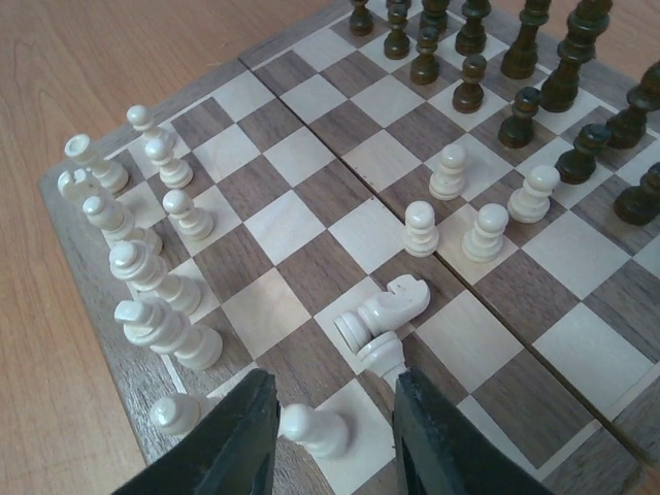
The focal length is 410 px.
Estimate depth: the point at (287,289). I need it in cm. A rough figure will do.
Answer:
approximately 18cm
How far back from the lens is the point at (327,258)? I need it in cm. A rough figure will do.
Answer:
approximately 18cm
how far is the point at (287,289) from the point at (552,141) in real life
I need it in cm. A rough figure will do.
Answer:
approximately 14cm
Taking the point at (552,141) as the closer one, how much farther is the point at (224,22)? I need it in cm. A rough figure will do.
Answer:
approximately 13cm
